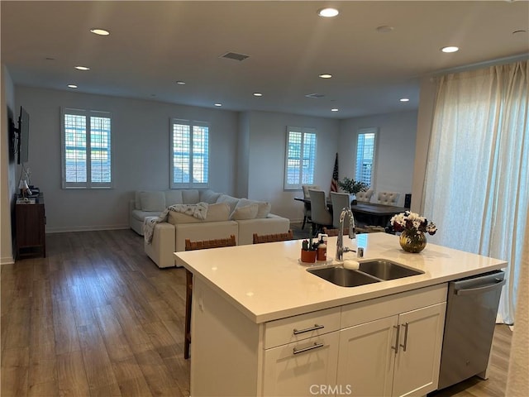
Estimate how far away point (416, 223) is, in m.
2.740
